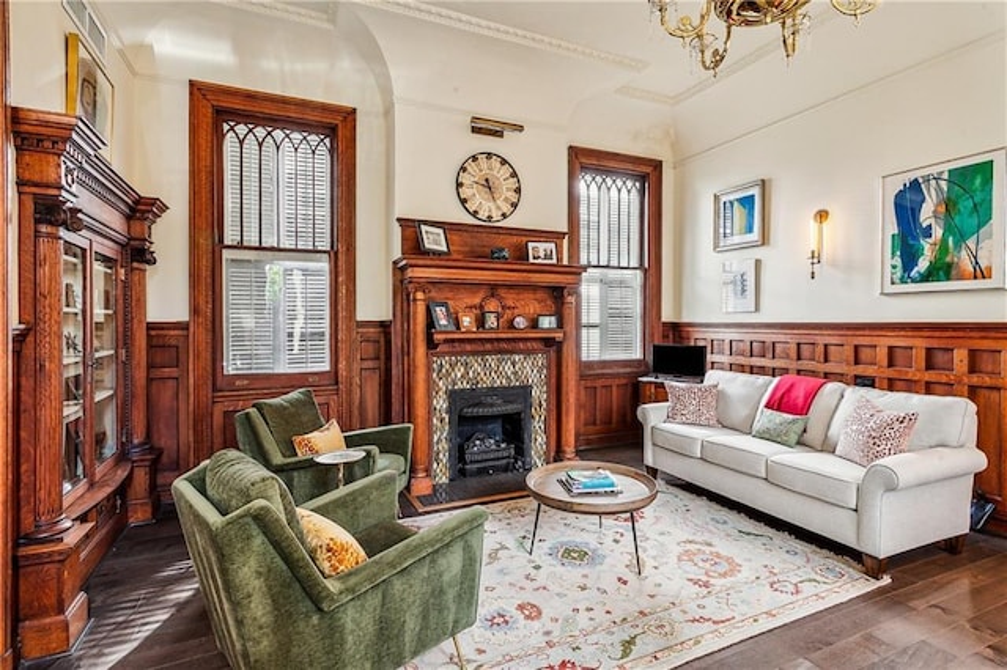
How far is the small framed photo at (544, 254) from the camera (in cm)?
486.3
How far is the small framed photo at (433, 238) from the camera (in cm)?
440.6
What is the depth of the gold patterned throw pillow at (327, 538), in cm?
181.8
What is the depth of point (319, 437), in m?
3.469
